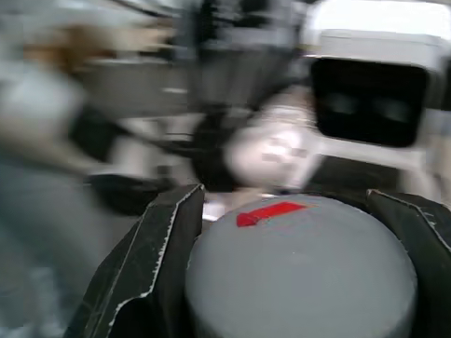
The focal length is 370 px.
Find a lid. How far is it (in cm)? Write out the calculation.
Position in the image: (301, 275)
Edge pixels: (188, 270), (416, 281)
Size in pixels = √((416 − 188)² + (281 − 270)²) = 228 px
Real size ≈ 4.6 cm
Depth = focal length × real size / size in pixels = 370 × 4.6 / 228 = 7.5 cm
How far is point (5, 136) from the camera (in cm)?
23.9
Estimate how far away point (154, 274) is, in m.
0.06
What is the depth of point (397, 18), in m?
0.12
